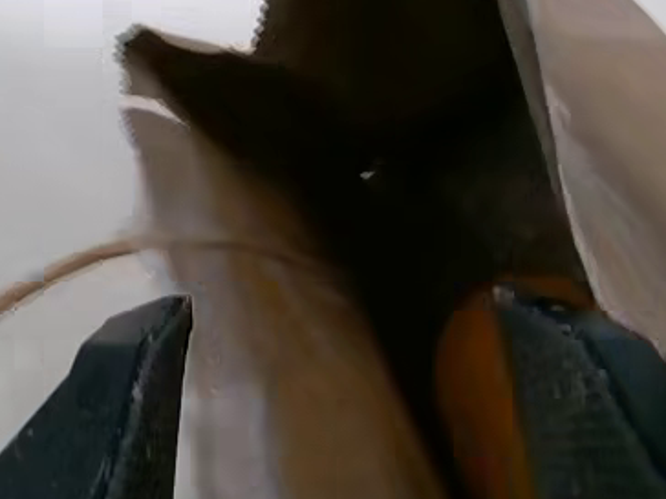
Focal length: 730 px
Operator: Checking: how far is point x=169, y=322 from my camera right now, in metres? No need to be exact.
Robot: 0.09 metres
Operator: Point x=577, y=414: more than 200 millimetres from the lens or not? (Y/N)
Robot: N
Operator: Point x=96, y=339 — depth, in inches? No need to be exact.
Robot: 3 inches
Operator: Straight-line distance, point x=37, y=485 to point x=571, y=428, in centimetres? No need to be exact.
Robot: 6 centimetres
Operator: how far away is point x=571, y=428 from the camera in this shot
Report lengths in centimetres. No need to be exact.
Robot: 8 centimetres
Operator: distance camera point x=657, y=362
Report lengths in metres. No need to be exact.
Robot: 0.08 metres
